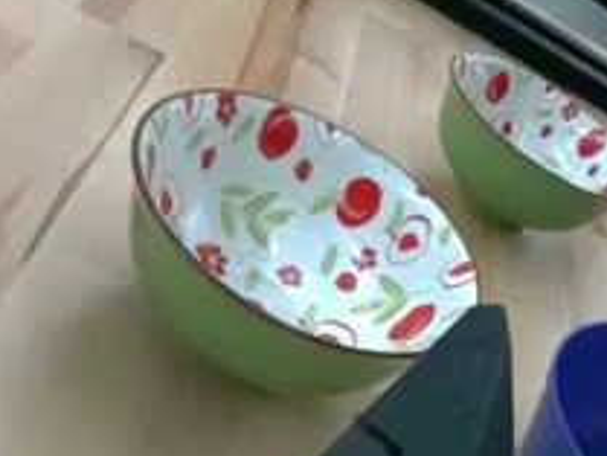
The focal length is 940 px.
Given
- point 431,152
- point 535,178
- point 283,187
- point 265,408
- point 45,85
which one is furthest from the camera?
point 431,152

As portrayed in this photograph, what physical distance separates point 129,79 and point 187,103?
11.0 centimetres

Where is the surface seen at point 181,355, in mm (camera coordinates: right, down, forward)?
(-36, 40, 312)

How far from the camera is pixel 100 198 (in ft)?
1.150

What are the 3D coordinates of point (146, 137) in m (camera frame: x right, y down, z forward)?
(-0.044, -0.027, 0.293)

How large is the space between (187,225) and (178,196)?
0.011 metres

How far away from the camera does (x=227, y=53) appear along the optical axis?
1.568ft

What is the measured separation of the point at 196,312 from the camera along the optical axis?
10.54 inches

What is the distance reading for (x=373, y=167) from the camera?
0.353 metres

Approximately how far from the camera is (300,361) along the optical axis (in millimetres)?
264

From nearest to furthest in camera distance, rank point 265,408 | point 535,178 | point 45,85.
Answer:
point 265,408 < point 45,85 < point 535,178

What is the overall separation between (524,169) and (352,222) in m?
0.115

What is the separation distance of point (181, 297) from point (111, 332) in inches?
1.84

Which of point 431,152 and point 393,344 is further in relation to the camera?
point 431,152

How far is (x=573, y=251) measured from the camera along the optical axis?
0.502 m

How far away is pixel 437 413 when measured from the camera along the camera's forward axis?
78 millimetres

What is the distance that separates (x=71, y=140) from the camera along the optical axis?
368mm

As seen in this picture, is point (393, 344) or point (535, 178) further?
point (535, 178)

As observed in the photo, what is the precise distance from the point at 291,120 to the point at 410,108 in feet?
0.667

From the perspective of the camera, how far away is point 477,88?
50.6 cm

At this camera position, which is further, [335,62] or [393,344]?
[335,62]

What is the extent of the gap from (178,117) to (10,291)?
7.2 centimetres

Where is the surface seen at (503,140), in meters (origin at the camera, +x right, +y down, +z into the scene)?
(0.093, -0.041, 0.431)
